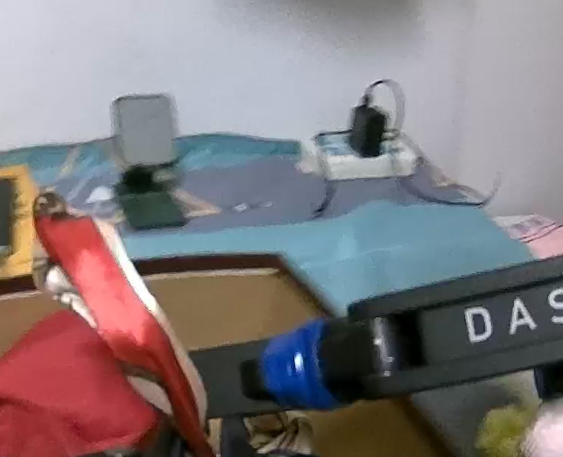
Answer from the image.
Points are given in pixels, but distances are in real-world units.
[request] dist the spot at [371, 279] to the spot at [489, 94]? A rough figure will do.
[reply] 0.56 m
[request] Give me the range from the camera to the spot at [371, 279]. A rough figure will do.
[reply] 0.54 m
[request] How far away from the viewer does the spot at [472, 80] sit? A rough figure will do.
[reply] 0.89 m
